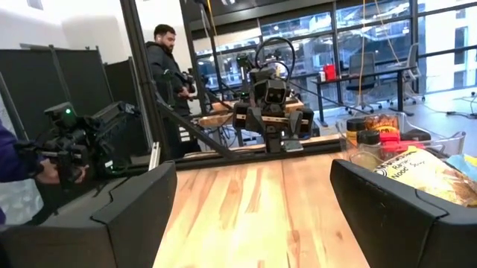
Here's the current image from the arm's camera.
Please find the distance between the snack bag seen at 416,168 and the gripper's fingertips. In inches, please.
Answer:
That's about 13.1 in.
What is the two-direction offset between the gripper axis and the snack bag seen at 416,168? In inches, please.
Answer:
Move 9.5 in right and 4.3 in down.
